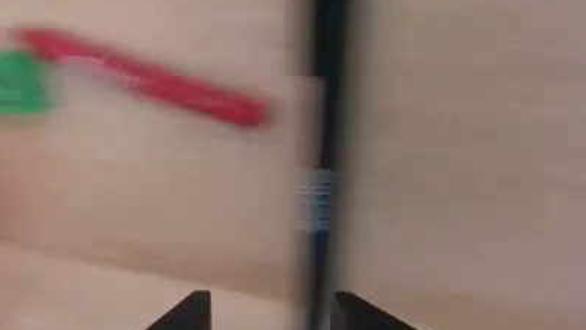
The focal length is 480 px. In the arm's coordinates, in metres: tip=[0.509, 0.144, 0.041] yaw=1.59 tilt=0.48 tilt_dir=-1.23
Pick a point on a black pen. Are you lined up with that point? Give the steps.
Black pen: at (320, 165)
Going straight down, the gripper lands at: (329, 230)
Gap right in the image ≈ -0.005 m
Gap up in the image ≈ 0.019 m
Image right, in the arm's axes = (cos(yaw), sin(yaw)) = (cos(1.59), sin(1.59)) = (-0.019, 1.000)
Image up, in the arm's axes = (-sin(yaw), cos(yaw)) = (-1.000, -0.019)
Move = gap right × image right + gap up × image up = -0.005 × (-0.019, 1.000) + 0.019 × (-1.000, -0.019) = (-0.019, -0.005) m
New position = tip + move = (0.509, 0.144) + (-0.019, -0.005) = (0.490, 0.139) m
Length of the move = √((-0.019)² + (-0.005)²) = 0.01965 m
Lined up (within 0.02 m)? 0.01965 < 0.02, so yes
